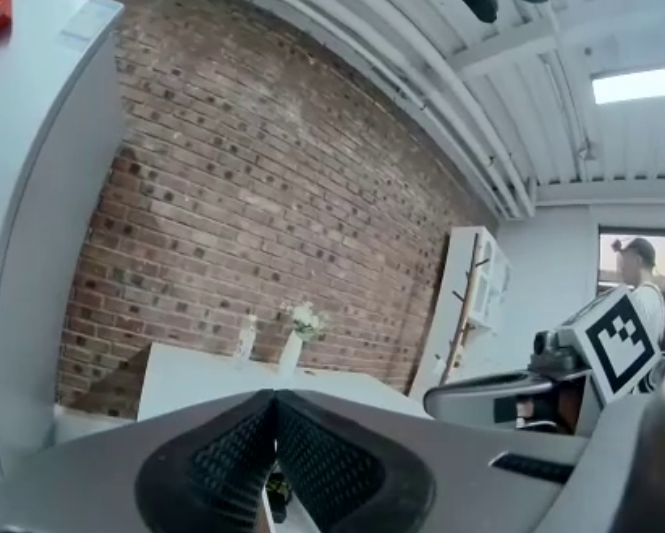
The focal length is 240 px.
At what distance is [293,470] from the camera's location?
0.087 metres

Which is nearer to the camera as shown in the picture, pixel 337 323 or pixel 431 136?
pixel 337 323

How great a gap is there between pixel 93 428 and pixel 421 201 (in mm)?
2280

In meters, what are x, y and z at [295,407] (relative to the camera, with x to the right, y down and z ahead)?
(-0.013, 0.057, 0.089)

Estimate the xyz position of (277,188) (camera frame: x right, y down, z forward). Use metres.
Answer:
(-0.239, -0.356, 1.062)

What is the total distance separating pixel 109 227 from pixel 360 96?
1524mm

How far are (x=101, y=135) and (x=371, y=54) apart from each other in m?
1.448

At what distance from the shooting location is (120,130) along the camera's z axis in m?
0.546

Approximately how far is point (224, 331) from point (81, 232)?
66.9 cm

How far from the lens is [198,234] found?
2.805 feet

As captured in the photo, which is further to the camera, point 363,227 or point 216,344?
point 363,227

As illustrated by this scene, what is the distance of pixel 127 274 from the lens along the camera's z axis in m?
0.690

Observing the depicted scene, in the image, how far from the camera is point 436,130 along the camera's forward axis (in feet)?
5.911

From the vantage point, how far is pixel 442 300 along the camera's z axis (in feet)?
6.140

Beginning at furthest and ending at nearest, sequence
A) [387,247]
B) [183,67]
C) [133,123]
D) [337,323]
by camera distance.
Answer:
1. [387,247]
2. [337,323]
3. [183,67]
4. [133,123]

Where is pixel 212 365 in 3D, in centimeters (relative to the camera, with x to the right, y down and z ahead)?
(-44.0, 38.1, 80.8)

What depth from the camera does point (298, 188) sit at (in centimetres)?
113.1

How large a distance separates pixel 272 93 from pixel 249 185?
19.53 inches

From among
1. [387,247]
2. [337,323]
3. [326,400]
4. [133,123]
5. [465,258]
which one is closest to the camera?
[326,400]

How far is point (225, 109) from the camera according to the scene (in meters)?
0.883

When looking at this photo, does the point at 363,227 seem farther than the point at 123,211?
Yes

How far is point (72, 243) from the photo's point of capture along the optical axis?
0.454 m

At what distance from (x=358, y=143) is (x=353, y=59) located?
587 millimetres
